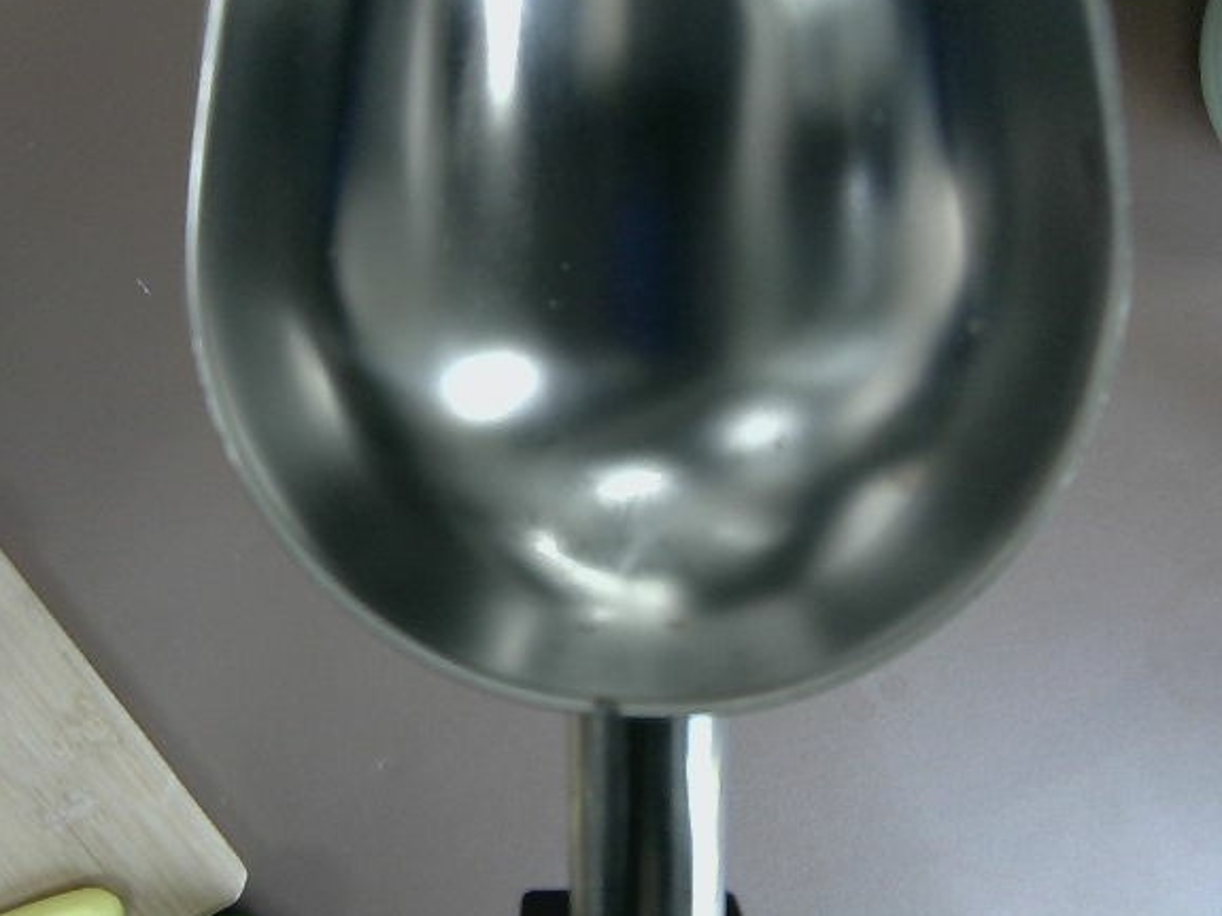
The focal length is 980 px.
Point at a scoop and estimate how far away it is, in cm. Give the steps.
Pixel: (657, 260)
Endpoints: (213, 414), (1084, 414)
Size in the image = 1084 - 213 = 871 px
Real size ≈ 9.0 cm
Distance = focal length · real size / size in the image = 980 · 9.0 / 871 = 10.1 cm
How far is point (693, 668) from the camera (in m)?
0.10
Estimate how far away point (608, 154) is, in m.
0.11
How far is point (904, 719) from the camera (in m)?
0.38
